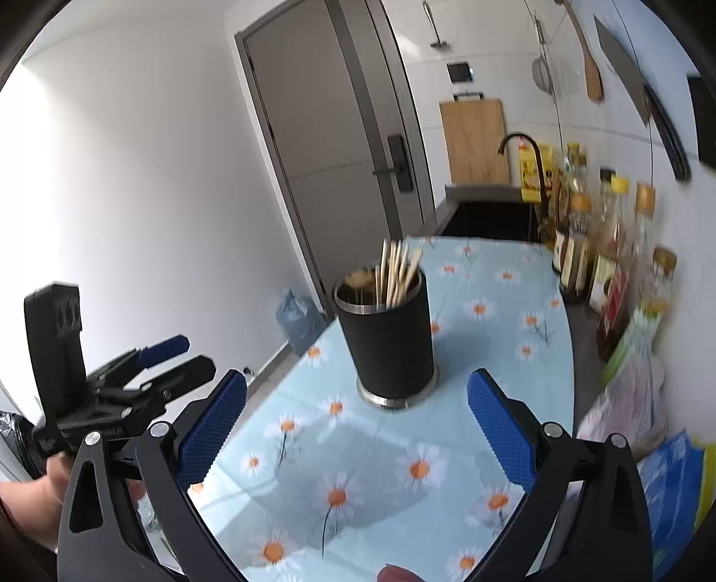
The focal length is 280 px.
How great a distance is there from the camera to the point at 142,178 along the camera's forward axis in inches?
36.09

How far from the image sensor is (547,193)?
78.1 centimetres

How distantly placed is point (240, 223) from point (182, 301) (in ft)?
1.835

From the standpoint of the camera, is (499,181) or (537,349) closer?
(537,349)

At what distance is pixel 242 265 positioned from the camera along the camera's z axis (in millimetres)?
1503

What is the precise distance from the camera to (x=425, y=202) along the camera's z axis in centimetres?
122.4

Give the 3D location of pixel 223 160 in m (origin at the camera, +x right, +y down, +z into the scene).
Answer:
(-0.737, -0.765, 1.275)

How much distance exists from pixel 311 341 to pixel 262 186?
1.024 meters

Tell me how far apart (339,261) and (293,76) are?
117.7 cm

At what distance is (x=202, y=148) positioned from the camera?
1147 millimetres

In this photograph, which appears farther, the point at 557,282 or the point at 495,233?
the point at 495,233

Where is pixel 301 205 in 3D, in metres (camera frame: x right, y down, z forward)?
(-0.334, -0.568, 1.621)

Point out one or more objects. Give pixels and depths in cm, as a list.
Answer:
- black cylindrical utensil holder (388,340): 28.5 cm
- daisy-print blue tablecloth (394,470): 27.0 cm

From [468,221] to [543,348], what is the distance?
0.832 metres

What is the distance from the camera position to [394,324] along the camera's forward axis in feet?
0.900

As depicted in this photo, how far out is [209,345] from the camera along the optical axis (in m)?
1.355

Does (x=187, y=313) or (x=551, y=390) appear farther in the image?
(x=187, y=313)

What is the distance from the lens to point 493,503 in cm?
19.9
